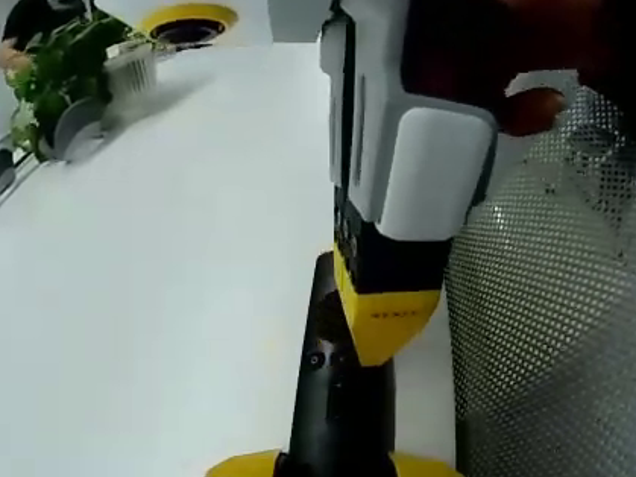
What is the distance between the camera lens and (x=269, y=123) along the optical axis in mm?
354

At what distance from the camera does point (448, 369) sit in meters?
0.135

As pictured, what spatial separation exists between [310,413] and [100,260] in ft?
0.656

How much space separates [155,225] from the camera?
230mm

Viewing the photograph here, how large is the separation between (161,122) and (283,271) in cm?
37.5

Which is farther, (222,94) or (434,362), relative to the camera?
(222,94)

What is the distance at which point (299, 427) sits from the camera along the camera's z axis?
0.110 meters

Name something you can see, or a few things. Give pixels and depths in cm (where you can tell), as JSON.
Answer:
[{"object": "remote control", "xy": [337, 427], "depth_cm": 10.4}, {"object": "potted plant", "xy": [72, 72]}, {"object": "white tabletop", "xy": [140, 296], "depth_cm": 17.9}]

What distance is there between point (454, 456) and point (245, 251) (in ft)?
0.539

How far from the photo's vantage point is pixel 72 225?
9.89 inches

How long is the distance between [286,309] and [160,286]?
0.279ft

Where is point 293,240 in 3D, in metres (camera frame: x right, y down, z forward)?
(-0.015, 0.001, 0.205)

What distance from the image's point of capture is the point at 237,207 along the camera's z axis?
23.5 centimetres

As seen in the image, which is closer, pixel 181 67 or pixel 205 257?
pixel 205 257

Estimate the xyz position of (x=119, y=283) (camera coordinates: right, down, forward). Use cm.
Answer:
(-13.7, 2.5, 18.9)

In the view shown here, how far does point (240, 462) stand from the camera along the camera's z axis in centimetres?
8.2

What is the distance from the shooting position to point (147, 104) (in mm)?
464

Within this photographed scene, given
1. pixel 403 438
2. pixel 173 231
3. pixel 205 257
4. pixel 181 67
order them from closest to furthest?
pixel 403 438 < pixel 205 257 < pixel 173 231 < pixel 181 67
